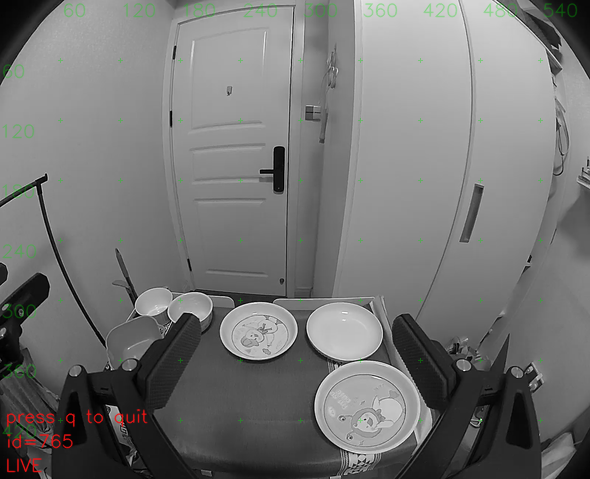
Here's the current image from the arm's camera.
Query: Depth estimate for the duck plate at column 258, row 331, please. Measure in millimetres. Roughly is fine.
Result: 429mm.
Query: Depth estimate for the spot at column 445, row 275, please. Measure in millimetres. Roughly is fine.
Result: 586mm.
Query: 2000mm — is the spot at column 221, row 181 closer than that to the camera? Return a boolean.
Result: True
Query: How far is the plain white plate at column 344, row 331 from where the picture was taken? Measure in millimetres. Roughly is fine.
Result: 438mm.
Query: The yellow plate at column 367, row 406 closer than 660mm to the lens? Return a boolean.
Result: True
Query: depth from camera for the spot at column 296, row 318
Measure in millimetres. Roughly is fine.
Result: 471mm.
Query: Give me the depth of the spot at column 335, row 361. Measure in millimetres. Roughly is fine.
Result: 379mm.
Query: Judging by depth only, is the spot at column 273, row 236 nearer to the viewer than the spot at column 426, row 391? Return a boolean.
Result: False
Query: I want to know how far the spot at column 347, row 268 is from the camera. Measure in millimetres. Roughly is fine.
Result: 621mm.
